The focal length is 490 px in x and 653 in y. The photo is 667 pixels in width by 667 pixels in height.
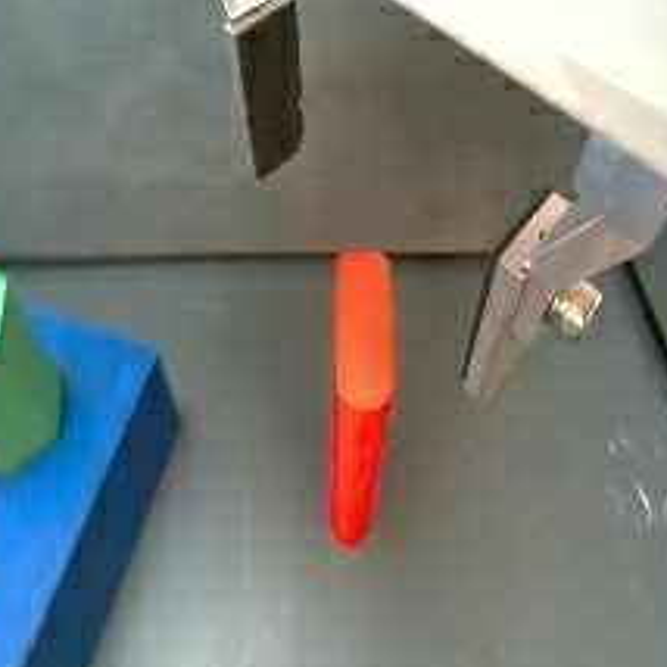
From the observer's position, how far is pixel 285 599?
22.5 cm

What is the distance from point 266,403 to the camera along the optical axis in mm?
273

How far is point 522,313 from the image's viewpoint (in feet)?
0.376

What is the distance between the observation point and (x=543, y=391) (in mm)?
281

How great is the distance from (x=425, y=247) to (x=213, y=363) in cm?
14.4

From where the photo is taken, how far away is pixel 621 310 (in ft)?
1.017

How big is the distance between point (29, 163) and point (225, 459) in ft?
0.604

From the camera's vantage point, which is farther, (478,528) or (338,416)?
(478,528)

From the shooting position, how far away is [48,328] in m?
0.230

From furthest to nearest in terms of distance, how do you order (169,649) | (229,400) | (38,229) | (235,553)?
(38,229) > (229,400) > (235,553) > (169,649)

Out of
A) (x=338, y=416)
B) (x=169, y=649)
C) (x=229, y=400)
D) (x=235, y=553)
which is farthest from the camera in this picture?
(x=229, y=400)

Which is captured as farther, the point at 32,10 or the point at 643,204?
the point at 32,10

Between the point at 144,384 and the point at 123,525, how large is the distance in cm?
4.8

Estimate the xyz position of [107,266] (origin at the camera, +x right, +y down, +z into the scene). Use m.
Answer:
(-0.145, -0.032, 0.314)

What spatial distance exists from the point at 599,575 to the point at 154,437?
22.3 cm

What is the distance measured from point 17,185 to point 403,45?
24.4 centimetres

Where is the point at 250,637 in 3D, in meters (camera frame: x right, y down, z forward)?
(-0.037, 0.103, 0.218)

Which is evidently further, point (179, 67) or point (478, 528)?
point (179, 67)

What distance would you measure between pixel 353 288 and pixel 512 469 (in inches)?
5.36

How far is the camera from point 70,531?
0.614 feet

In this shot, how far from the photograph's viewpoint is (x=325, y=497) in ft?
0.816

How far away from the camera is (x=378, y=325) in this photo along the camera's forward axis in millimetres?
172

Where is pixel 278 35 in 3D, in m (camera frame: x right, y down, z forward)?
(-0.015, -0.062, 0.136)
